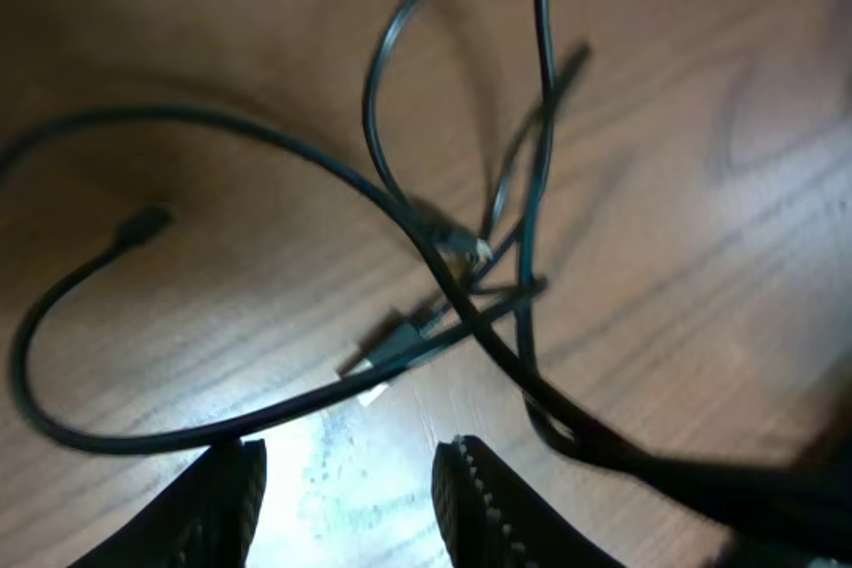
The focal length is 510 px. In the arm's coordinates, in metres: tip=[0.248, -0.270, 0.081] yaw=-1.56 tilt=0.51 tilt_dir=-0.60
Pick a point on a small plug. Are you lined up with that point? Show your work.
Small plug: pixel (138, 229)
Where the gripper would land: (269, 369)
Error right in the picture ≈ -0.042 m
Error up in the picture ≈ 0.048 m
Picture right, in the arm's axes = (cos(yaw), sin(yaw)) = (cos(-1.56), sin(-1.56)) = (0.011, -1.000)
Picture up, in the arm's axes = (-sin(yaw), cos(yaw)) = (1.000, 0.011)
Move = error right × picture right + error up × picture up = -0.042 × (0.011, -1.000) + 0.048 × (1.000, 0.011) = (0.048, 0.043) m
New position = tip + move = (0.248, -0.270) + (0.048, 0.043) = (0.296, -0.227) m
Length of the move = √(0.048² + 0.043²) = 0.064 m
Lined up (within 0.02 m)? 0.064 ≥ 0.02, so no
